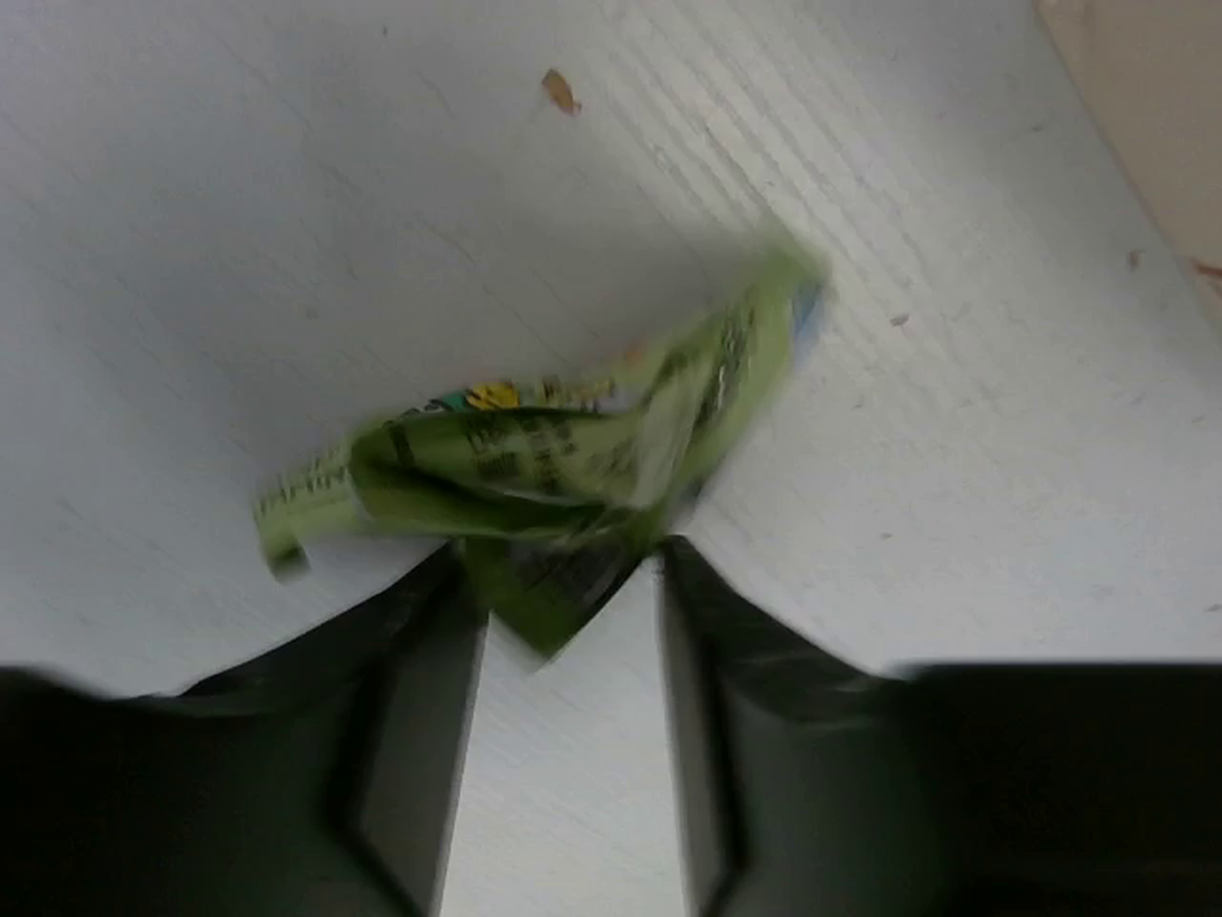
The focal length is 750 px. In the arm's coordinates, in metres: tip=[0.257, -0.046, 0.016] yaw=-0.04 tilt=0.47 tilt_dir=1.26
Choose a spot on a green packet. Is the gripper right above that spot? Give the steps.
Green packet: pixel (554, 478)
Where the gripper would land: (569, 550)
Gap right in the image ≈ -0.004 m
Gap up in the image ≈ 0.023 m
Image right, in the arm's axes = (cos(yaw), sin(yaw)) = (cos(-0.04), sin(-0.04)) = (0.999, -0.040)
Image up, in the arm's axes = (-sin(yaw), cos(yaw)) = (0.040, 0.999)
Move = gap right * image right + gap up * image up = -0.004 * (0.999, -0.040) + 0.023 * (0.040, 0.999) = (-0.003, 0.023) m
Target = tip + move = (0.257, -0.046) + (-0.003, 0.023) = (0.254, -0.023) m
Length of the move = sqrt((-0.003)^2 + 0.023^2) = 0.023 m
Lined up (within 0.02 m)? 0.023 >= 0.02, so no
